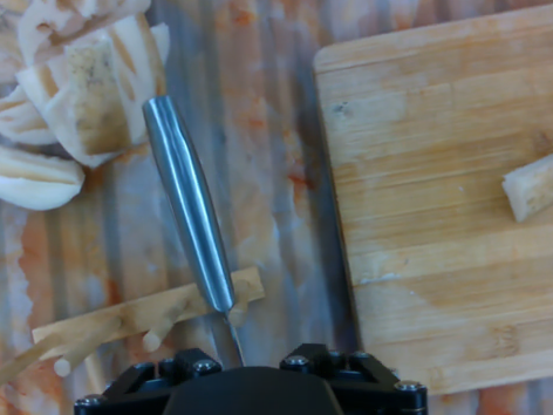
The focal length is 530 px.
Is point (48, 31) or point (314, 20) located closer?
point (48, 31)

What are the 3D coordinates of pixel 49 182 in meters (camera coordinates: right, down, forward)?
(-0.149, -0.017, 0.343)

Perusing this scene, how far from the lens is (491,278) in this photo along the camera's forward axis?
350 millimetres

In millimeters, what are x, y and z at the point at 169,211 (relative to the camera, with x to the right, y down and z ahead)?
(-75, 3, 366)

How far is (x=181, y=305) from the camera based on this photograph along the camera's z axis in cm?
34.0

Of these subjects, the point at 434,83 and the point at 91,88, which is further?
the point at 434,83

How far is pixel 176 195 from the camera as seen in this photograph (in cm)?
27.0

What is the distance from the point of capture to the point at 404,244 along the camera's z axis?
349 millimetres

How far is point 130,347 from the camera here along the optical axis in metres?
0.364

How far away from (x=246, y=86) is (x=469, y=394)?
26.1 centimetres

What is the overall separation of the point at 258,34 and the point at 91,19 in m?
0.111

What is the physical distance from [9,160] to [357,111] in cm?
23.1

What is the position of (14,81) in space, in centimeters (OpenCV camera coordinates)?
(-17.6, -8.5, 35.2)

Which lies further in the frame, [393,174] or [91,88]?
[393,174]

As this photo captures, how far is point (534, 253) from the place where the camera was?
35.0 cm

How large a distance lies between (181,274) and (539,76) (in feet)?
0.887

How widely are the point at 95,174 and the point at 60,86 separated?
0.240ft

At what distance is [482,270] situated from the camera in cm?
35.0

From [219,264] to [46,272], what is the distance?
162mm

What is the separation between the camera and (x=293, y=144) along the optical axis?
14.46 inches

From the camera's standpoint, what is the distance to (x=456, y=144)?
0.350 metres
